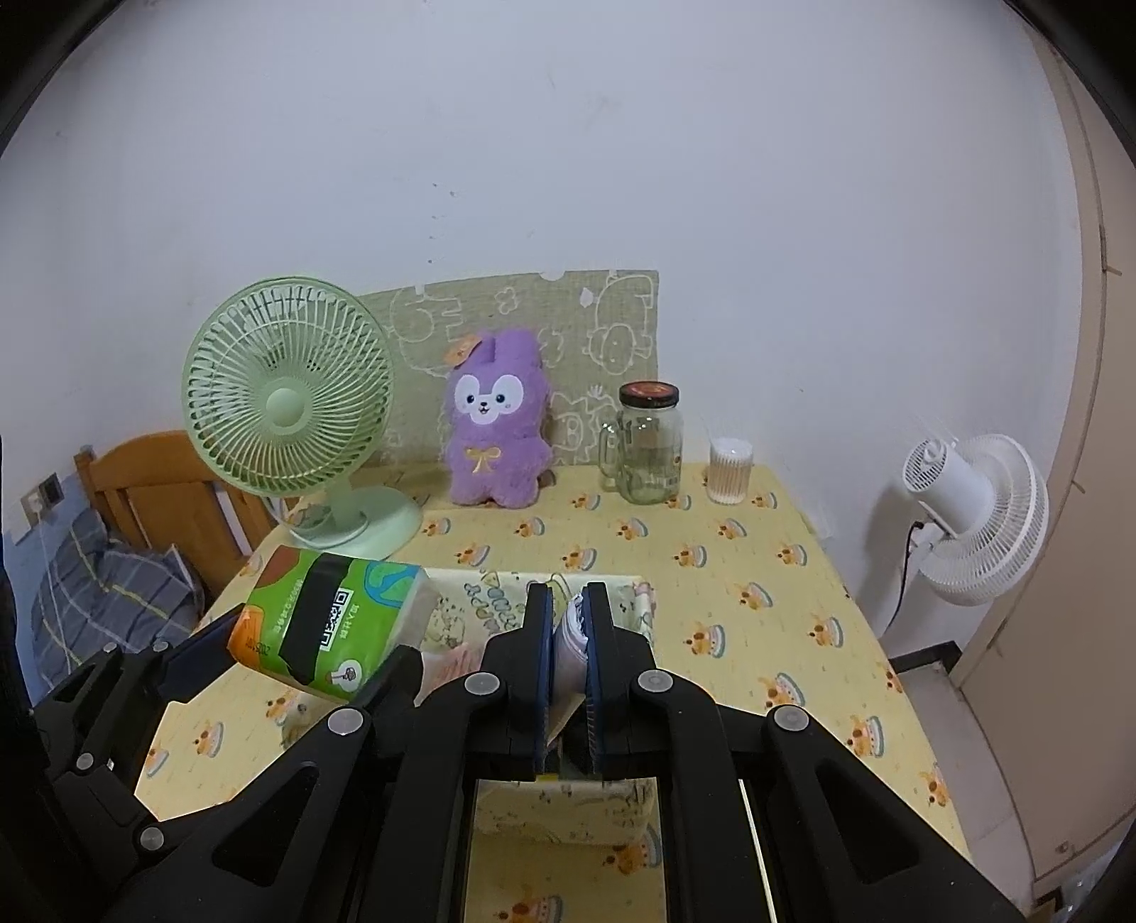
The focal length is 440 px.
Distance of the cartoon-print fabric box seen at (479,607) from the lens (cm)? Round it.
30 cm or so.
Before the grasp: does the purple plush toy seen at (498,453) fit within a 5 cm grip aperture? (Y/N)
N
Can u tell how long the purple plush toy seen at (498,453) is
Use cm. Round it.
22 cm, roughly.
